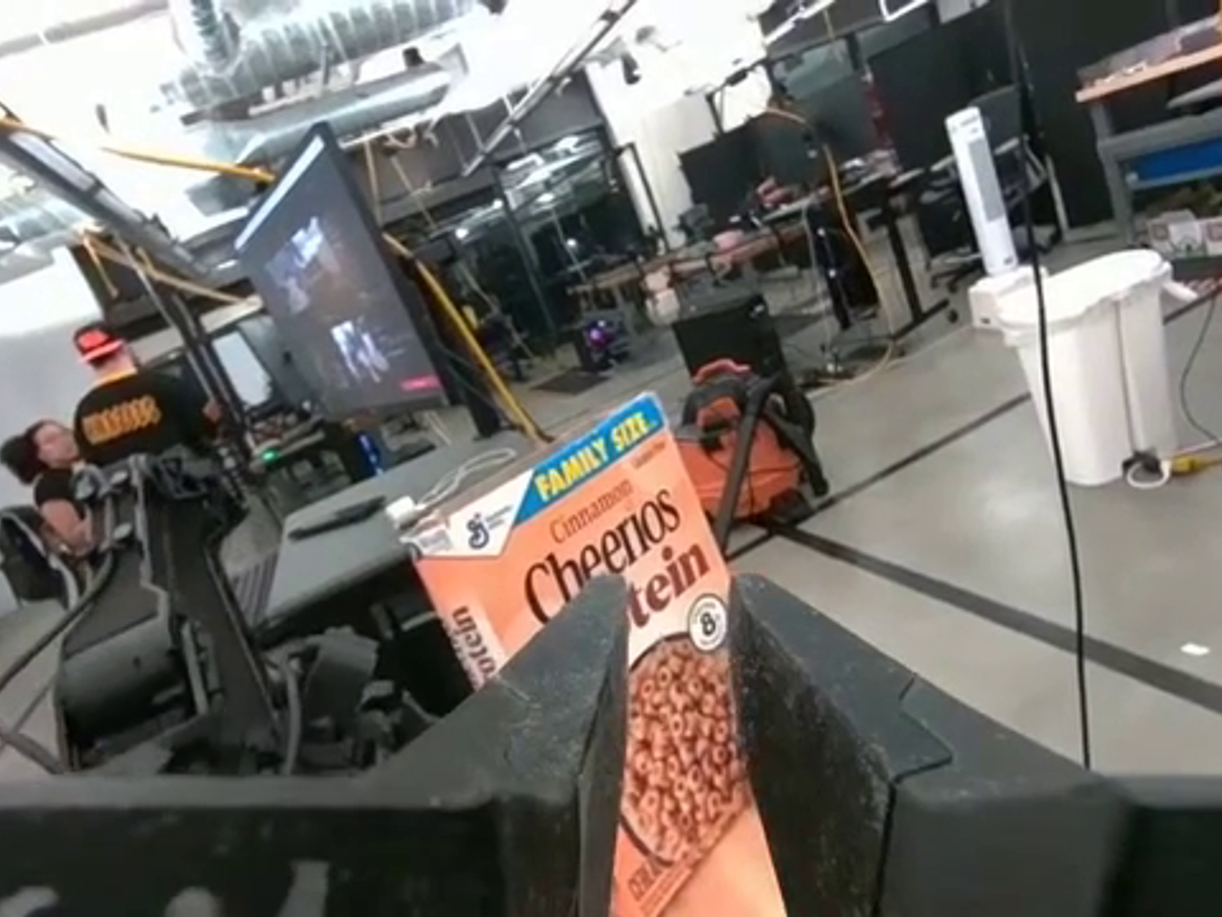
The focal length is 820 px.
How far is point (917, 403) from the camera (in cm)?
391.6
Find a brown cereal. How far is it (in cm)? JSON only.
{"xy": [683, 767], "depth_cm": 57.7}
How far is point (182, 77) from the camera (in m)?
4.188
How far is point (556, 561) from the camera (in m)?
0.519
